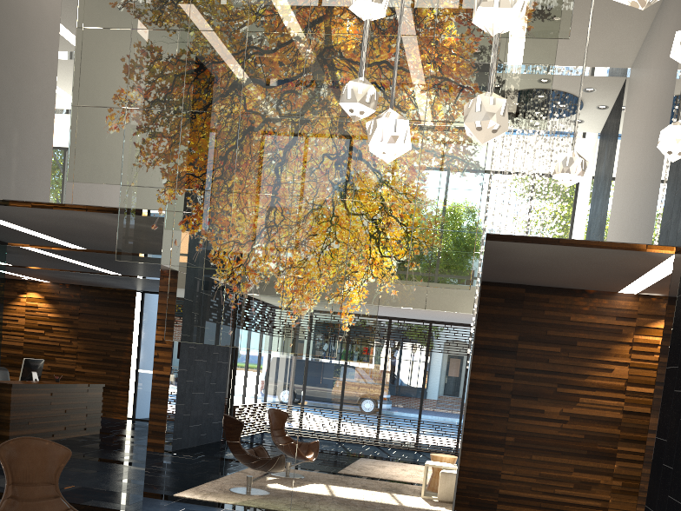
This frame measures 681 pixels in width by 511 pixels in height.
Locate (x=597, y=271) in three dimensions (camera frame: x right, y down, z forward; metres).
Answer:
(2.54, 0.17, 7.65)

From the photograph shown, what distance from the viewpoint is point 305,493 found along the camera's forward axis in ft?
20.6

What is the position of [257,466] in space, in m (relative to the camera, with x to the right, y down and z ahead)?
(-0.74, 1.82, 6.41)

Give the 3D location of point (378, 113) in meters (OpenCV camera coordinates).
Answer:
(0.27, -0.96, 5.74)

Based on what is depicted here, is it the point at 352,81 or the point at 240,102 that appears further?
the point at 240,102

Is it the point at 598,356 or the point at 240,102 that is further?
the point at 598,356

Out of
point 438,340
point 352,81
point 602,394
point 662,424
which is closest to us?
point 352,81

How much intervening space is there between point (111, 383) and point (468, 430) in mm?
9754

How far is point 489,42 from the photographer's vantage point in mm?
5669

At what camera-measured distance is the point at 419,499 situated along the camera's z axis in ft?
20.0

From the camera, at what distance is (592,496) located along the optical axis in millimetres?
8528

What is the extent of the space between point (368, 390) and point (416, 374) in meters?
0.43

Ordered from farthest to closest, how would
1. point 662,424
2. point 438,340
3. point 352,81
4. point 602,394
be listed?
point 602,394 → point 438,340 → point 662,424 → point 352,81

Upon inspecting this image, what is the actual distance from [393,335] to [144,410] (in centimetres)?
1130

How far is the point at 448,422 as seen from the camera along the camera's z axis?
6170 millimetres

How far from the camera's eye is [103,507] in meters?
6.91

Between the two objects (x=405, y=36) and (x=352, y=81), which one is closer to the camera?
(x=352, y=81)

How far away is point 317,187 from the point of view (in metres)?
5.74

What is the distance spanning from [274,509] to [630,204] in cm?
385

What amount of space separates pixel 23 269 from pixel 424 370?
10503 millimetres

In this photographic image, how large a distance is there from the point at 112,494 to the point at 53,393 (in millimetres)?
4386

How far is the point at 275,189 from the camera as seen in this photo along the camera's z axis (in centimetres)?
579

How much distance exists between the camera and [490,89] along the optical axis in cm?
72
